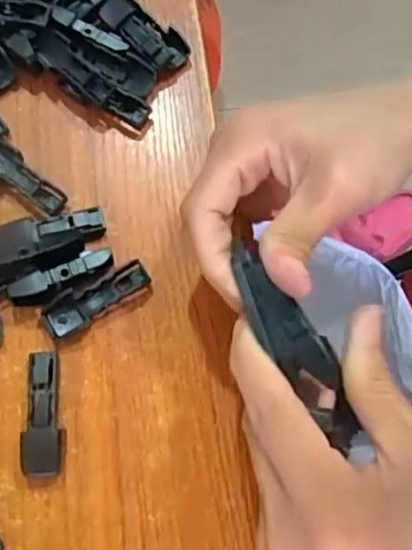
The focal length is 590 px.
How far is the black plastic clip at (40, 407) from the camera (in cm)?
25.9
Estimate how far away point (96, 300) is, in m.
0.271
